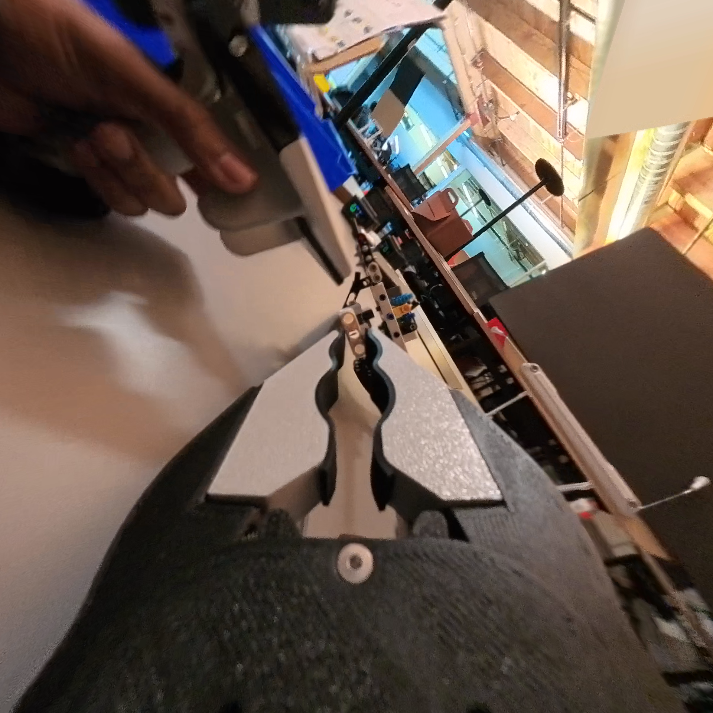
- How far off is the spot at (575, 503) from whoever took this picture? I need it in cm. Round it. Leave out the unit.
= 51
- Estimate how far the spot at (659, 222) lies from the spot at (224, 128) in the physical scene. I need it in cm. Round it. Leave out the unit.
= 626
- Tell me the distance from the viewpoint to the spot at (147, 34). I need it in cm. Round it. Leave out the unit.
= 25
- ok so the spot at (659, 222) and the spot at (514, 346), which one is further away from the camera in this shot
= spot at (659, 222)
- From the camera's point of view, is the spot at (585, 84) or the spot at (602, 389) farther away?
= spot at (585, 84)
- How much distance separates the camera from the spot at (224, 128)? I need it in cm. Round it. Leave out the unit.
= 14
- Can you estimate how far the spot at (585, 84) is from the spot at (602, 389)? I need it in cm. Round it. Leave out the unit.
= 553
